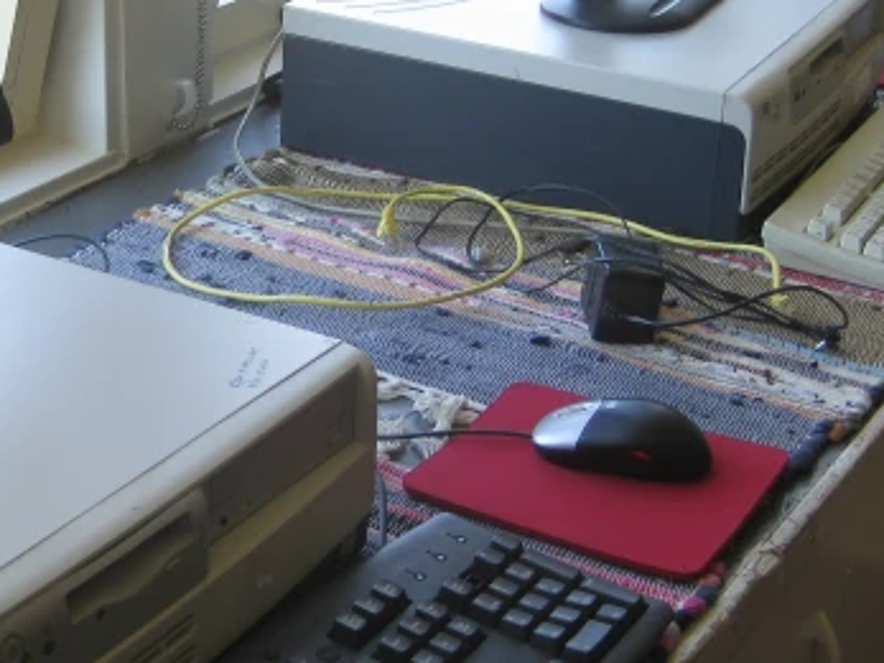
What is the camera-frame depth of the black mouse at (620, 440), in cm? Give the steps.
Edges: (531, 430), (712, 455)
Actual size across the view: about 11.8 cm
Size in the image = sqrt((712 - 531)^2 + (455 - 430)^2) = 183 px
Focal length: about 1910 px
Depth = focal length * actual size / size in the image = 1910 * 11.8 / 183 = 123.2 cm
